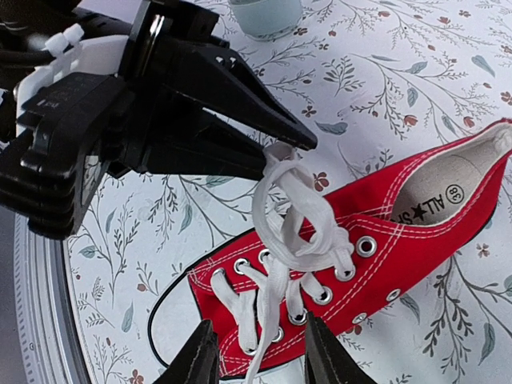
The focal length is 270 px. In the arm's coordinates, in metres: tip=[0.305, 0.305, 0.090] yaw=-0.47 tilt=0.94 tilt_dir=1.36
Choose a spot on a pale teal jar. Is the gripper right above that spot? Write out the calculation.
Pale teal jar: at (264, 19)
Where the gripper would land: (284, 325)
Gap right in the image ≈ -0.004 m
Gap up in the image ≈ 0.288 m
Image right, in the arm's axes = (cos(yaw), sin(yaw)) = (cos(-0.47), sin(-0.47)) = (0.892, -0.453)
Image up, in the arm's axes = (-sin(yaw), cos(yaw)) = (0.453, 0.892)
Move = gap right × image right + gap up × image up = -0.004 × (0.892, -0.453) + 0.288 × (0.453, 0.892) = (0.127, 0.259) m
New position = tip + move = (0.305, 0.305) + (0.127, 0.259) = (0.432, 0.564) m
Length of the move = √(0.127² + 0.259²) = 0.288 m
Lined up (within 0.02 m)? 0.288 ≥ 0.02, so no
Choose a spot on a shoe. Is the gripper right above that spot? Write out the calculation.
Shoe: at (370, 238)
Where the gripper would land: (284, 325)
Gap right in the image ≈ 0.045 m
Gap up in the image ≈ 0.037 m
Image right, in the arm's axes = (cos(yaw), sin(yaw)) = (cos(-0.47), sin(-0.47)) = (0.892, -0.453)
Image up, in the arm's axes = (-sin(yaw), cos(yaw)) = (0.453, 0.892)
Move = gap right × image right + gap up × image up = 0.045 × (0.892, -0.453) + 0.037 × (0.453, 0.892) = (0.057, 0.013) m
New position = tip + move = (0.305, 0.305) + (0.057, 0.013) = (0.362, 0.318) m
Length of the move = √(0.057² + 0.013²) = 0.058 m
Lined up (within 0.02 m)? 0.058 ≥ 0.02, so no
